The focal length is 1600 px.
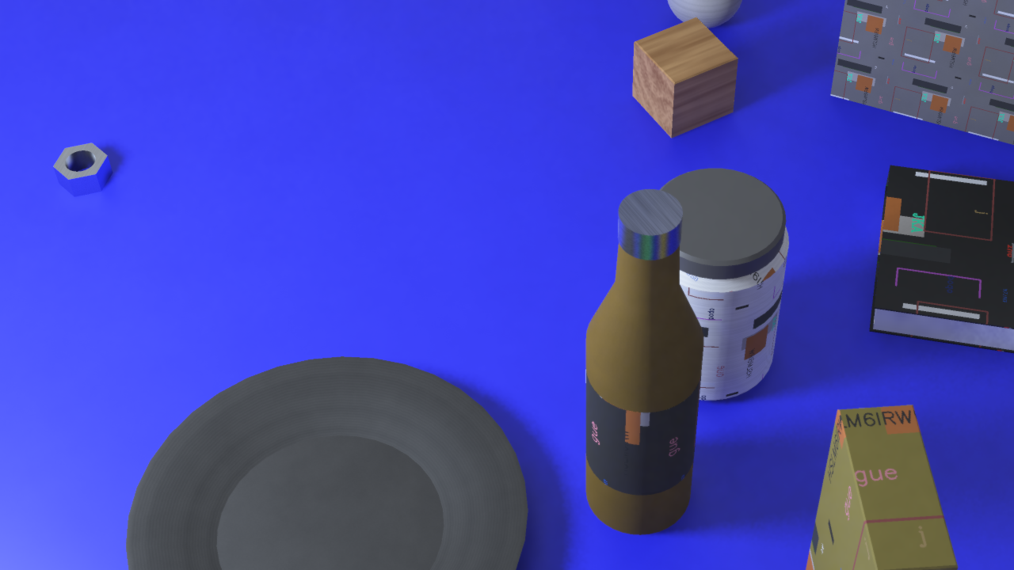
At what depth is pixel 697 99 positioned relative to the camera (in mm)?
1094

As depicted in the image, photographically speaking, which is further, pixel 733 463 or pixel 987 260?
pixel 987 260

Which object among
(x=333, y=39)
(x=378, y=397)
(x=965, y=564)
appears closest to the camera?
(x=965, y=564)

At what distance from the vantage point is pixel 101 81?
1171mm

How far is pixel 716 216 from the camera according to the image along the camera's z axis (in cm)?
88.9

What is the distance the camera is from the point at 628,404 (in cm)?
81.0

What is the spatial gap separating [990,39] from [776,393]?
11.13 inches

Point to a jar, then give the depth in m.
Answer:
(732, 273), 0.872 m

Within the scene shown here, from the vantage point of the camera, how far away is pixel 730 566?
0.88m

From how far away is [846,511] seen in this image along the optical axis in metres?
0.74

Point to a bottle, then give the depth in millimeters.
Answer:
[643, 376], 793 millimeters

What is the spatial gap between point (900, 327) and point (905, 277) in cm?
3.1

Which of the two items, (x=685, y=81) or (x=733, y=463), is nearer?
(x=733, y=463)

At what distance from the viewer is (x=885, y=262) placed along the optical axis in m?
1.00

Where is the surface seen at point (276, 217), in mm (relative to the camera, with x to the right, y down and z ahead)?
(-155, -45, 1073)

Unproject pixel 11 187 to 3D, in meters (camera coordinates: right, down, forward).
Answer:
(-0.341, -0.067, 1.102)

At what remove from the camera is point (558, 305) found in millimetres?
1013

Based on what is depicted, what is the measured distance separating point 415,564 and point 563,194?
0.30 metres

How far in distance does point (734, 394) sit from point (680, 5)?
33.7 cm
